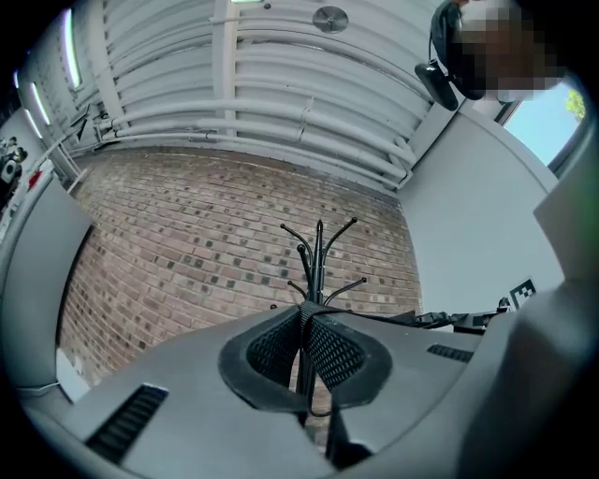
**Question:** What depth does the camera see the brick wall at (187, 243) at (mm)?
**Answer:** Looks like 670 mm.

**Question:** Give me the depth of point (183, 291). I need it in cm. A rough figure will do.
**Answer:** 56 cm from the camera.

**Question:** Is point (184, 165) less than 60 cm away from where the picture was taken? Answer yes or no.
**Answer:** no

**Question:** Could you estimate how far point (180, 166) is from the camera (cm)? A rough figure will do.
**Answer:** About 92 cm from the camera.

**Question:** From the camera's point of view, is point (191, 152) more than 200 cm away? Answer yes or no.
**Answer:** no

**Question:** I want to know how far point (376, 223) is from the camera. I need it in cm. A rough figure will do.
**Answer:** About 105 cm.

